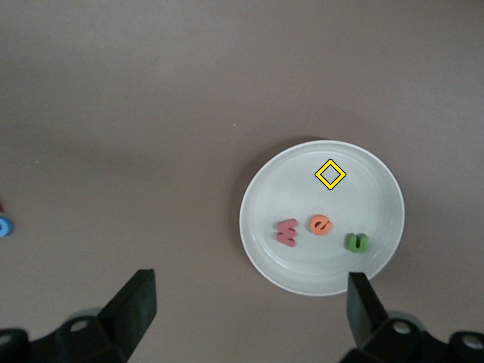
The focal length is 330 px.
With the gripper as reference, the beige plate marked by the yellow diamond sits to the right.
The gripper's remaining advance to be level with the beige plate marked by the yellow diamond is 0.24 meters.
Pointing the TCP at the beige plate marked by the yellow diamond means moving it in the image up.
